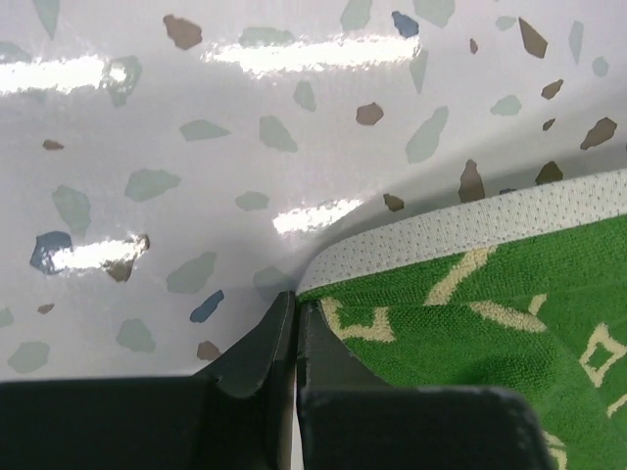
Which is closer: point (172, 298), point (579, 166)?
point (172, 298)
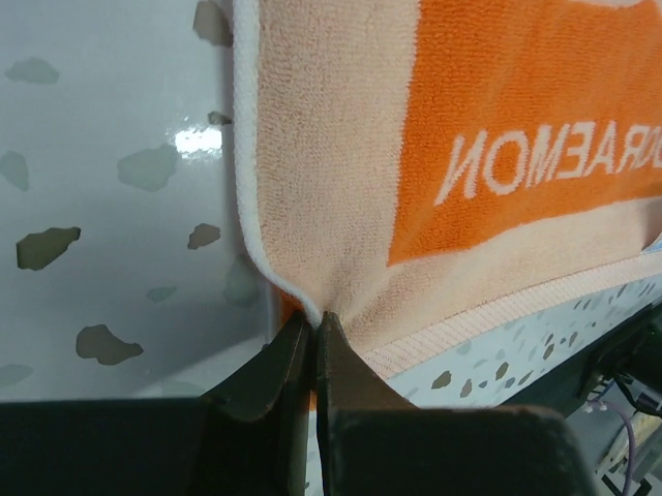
Which is closer: point (354, 246), point (27, 297)?
point (27, 297)
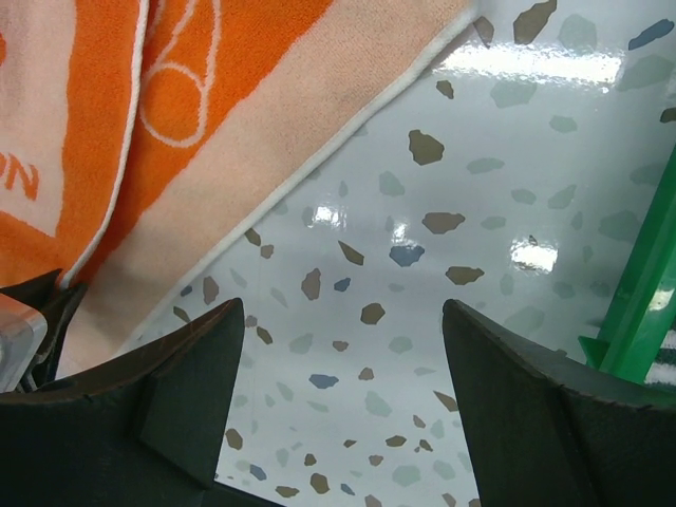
Which is closer: point (131, 123), point (387, 436)?
point (131, 123)
